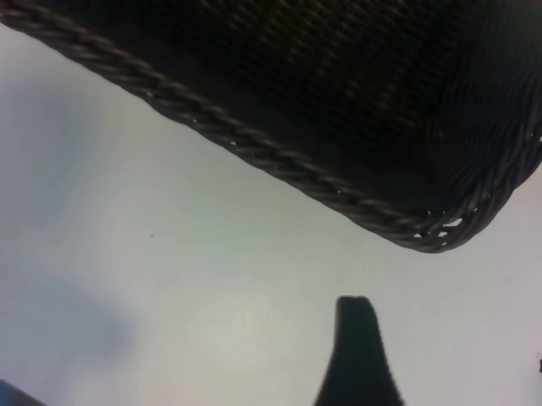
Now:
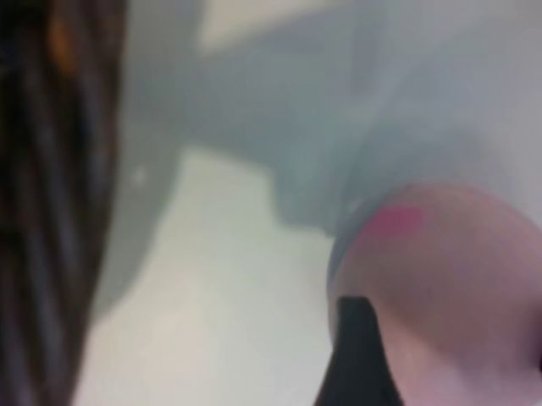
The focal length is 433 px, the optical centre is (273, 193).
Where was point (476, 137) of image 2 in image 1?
out of view
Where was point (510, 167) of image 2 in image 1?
out of view
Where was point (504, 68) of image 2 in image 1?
out of view
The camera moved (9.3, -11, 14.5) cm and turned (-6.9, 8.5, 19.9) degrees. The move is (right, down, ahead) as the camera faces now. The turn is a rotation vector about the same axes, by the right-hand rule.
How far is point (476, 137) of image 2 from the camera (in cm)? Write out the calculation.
Same point in image 1: out of view, so can't triangulate
Depth ≈ 19.0 cm
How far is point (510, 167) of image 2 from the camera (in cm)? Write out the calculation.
Same point in image 1: out of view, so can't triangulate
Depth ≈ 19.3 cm
